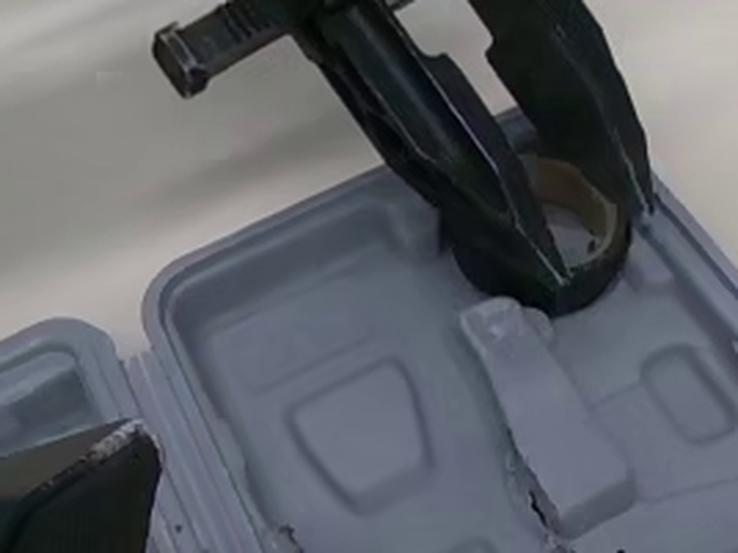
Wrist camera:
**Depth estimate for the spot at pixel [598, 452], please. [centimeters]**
Around 21.3 cm.

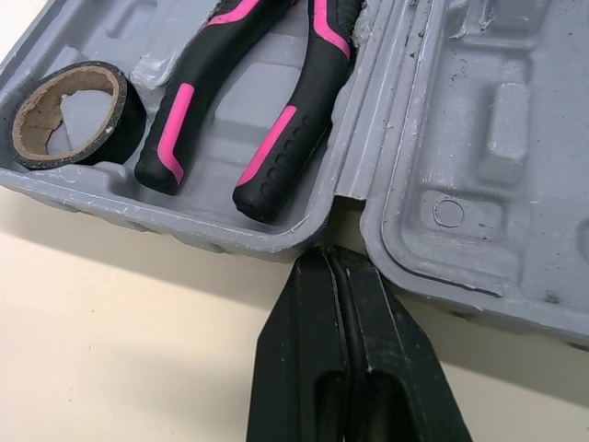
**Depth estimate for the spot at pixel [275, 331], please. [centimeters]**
Around 6.4 cm.

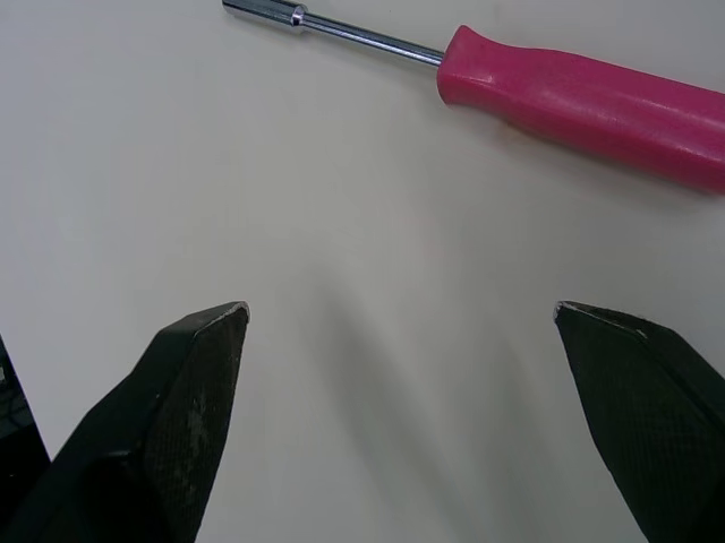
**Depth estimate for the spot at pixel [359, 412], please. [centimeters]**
Around 14.0 cm.

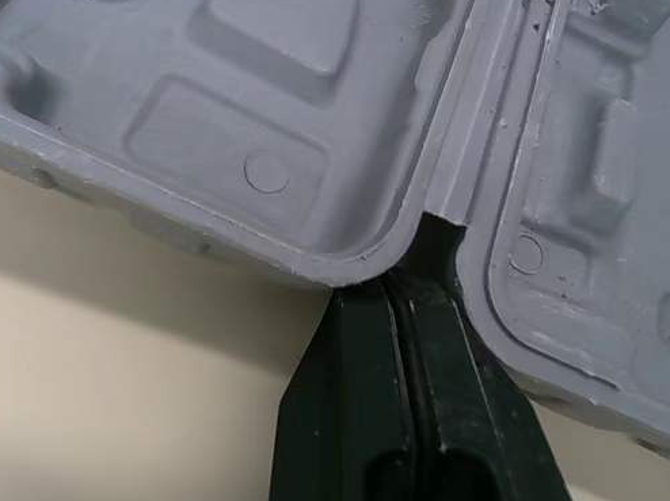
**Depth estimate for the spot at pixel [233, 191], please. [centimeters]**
Around 8.9 cm.

